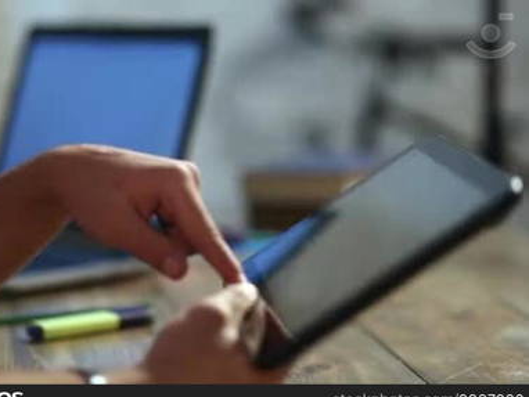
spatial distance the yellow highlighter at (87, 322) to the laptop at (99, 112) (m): 0.5
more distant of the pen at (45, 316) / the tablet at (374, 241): pen
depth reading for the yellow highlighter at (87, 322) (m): 1.7
